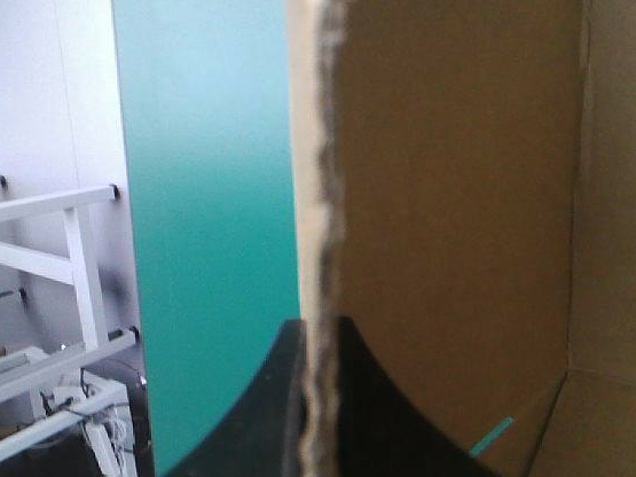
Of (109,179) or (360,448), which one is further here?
(109,179)

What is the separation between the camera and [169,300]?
1.720 feet

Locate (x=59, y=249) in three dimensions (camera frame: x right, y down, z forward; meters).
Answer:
(-1.016, 0.042, 2.233)

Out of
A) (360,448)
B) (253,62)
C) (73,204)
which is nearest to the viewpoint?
(360,448)

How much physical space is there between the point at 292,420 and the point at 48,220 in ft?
7.92

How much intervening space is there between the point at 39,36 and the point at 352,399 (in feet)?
7.27

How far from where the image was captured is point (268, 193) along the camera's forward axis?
1.345 feet

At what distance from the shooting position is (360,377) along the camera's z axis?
9.2 cm

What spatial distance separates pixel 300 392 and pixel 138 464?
6.862 feet

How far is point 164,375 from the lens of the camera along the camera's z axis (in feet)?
1.83

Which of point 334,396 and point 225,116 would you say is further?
point 225,116

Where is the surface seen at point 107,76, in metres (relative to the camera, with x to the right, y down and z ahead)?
(-0.651, -0.502, 1.733)

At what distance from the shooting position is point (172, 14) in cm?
43.3

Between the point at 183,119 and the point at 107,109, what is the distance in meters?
1.47

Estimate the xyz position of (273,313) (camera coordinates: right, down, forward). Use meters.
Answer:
(-0.034, 0.057, 0.437)

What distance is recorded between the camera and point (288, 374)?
0.304 feet

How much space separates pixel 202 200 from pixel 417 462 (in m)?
0.41

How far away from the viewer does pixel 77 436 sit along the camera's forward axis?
1936mm

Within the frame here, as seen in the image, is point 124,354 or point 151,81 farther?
point 124,354

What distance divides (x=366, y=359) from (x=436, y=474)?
0.03m

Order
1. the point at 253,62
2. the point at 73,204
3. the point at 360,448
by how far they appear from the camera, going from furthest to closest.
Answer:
the point at 73,204
the point at 253,62
the point at 360,448

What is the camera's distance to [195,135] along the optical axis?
0.45 metres

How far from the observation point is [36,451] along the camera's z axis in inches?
73.45
